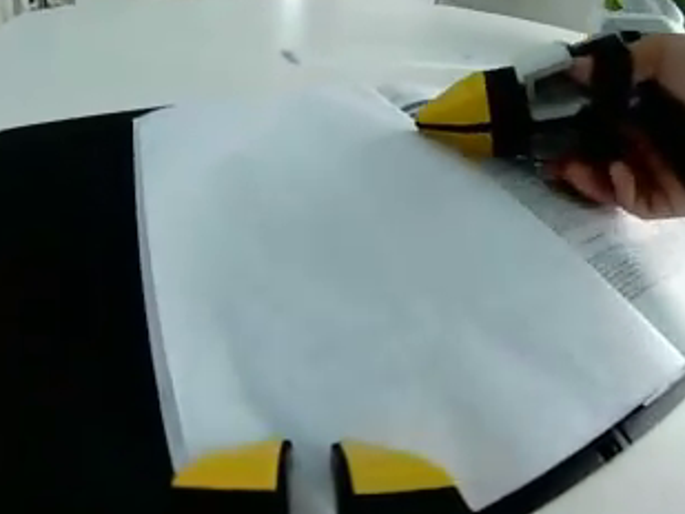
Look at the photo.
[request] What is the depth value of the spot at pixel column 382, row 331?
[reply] 6 inches
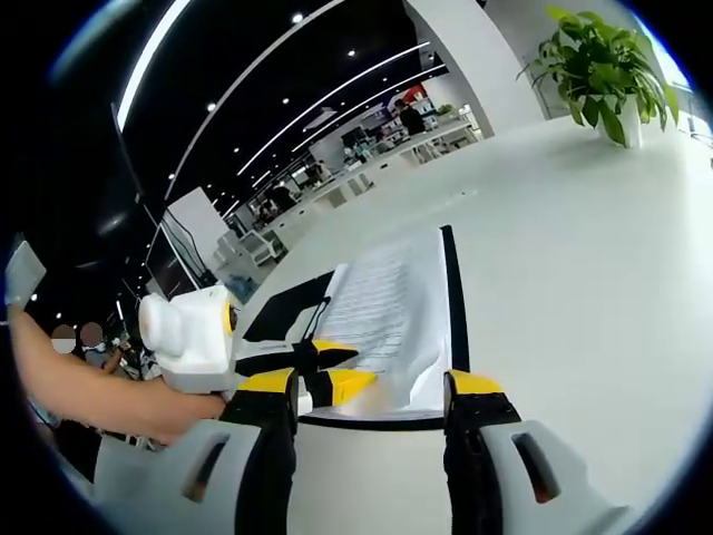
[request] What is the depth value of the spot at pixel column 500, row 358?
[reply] 6 inches
